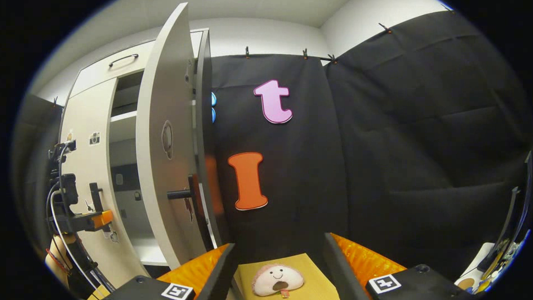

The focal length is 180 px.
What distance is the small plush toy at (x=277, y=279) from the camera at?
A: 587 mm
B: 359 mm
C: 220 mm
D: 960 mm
B
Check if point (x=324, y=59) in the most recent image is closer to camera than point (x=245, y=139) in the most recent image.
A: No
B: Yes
A
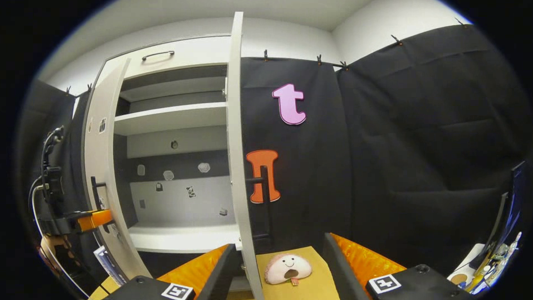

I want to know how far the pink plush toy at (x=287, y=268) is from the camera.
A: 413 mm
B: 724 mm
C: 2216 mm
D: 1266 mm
A
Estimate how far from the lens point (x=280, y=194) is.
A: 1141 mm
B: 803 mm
B
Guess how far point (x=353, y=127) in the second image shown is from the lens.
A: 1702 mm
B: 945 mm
B
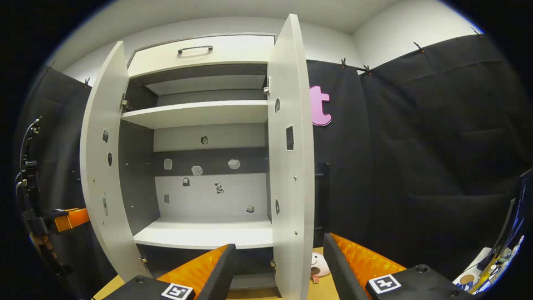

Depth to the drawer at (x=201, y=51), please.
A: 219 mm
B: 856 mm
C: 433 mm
C
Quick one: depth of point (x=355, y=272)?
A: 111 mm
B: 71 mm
B
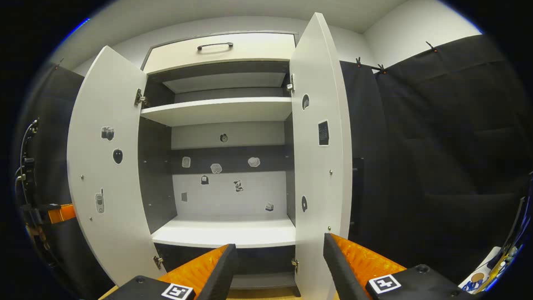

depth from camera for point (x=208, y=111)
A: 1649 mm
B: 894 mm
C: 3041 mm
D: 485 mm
D
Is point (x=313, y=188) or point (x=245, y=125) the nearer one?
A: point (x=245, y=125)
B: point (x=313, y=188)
B
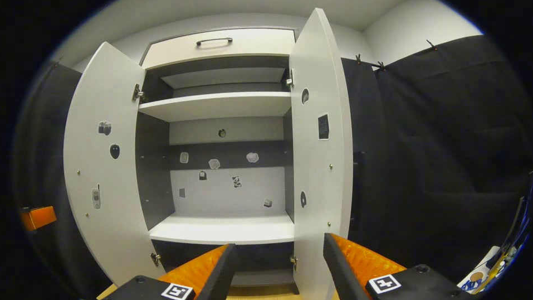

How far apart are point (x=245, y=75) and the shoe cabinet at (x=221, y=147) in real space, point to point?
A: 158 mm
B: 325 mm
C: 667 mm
B
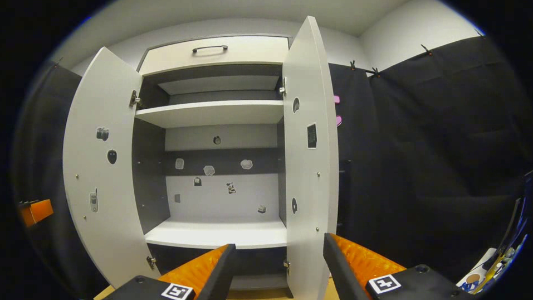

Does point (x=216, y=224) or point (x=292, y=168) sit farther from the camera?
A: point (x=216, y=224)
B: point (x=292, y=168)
A
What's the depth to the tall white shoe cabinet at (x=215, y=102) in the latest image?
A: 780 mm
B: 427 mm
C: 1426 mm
B
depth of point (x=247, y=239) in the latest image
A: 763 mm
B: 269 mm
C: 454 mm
C
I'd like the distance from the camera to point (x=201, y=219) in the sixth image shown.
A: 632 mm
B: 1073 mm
A
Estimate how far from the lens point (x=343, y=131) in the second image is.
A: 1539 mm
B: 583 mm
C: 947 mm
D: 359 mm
C
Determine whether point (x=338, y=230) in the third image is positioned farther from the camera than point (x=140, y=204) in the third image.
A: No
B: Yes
B
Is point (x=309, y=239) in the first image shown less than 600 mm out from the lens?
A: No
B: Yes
A
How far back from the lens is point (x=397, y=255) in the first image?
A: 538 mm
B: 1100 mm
A
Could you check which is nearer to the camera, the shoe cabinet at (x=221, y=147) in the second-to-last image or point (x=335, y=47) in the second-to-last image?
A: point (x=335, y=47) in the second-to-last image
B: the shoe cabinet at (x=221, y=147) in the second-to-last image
A
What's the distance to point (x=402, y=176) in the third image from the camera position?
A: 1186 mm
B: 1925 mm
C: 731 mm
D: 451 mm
C
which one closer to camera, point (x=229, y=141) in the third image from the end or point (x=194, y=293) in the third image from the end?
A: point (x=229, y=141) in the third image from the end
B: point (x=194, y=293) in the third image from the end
B
